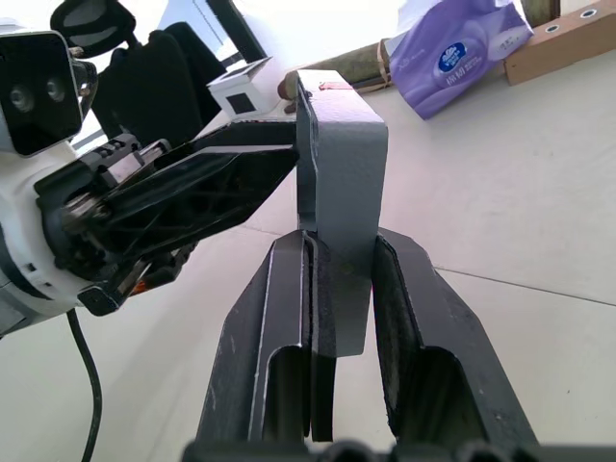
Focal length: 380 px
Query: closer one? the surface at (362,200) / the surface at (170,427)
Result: the surface at (362,200)
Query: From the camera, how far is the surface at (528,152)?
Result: 30.6 cm
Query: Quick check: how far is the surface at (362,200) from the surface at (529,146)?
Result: 28.7 cm
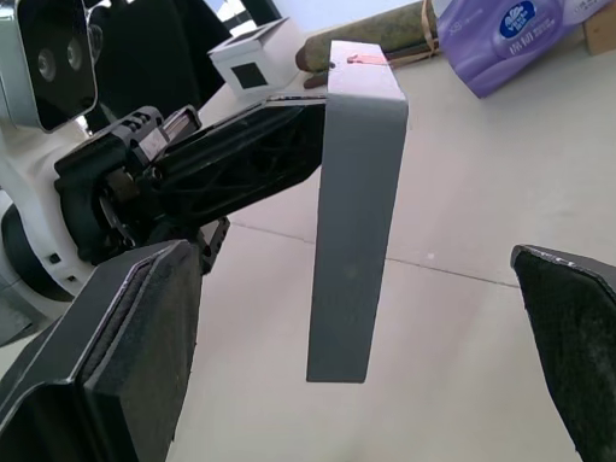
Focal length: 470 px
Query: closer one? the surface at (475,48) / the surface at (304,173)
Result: the surface at (304,173)
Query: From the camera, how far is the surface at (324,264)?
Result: 10.0 cm
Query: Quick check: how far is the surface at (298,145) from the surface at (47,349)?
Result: 10.4 cm
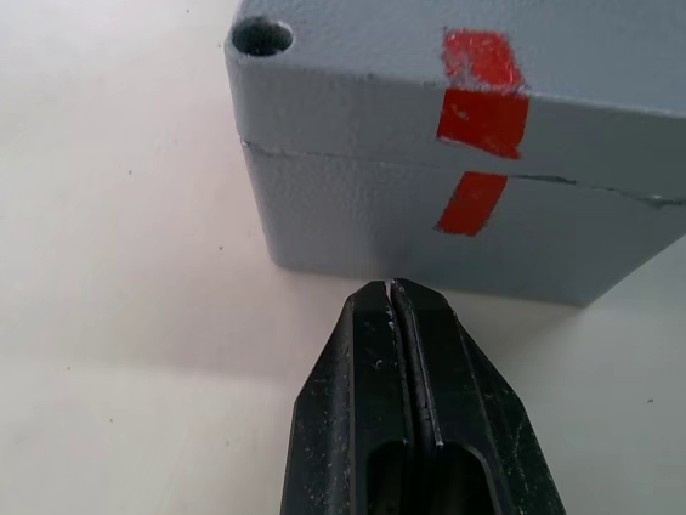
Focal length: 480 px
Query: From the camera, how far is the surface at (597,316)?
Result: 10.4 cm
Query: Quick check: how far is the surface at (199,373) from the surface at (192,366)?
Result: 0.2 cm
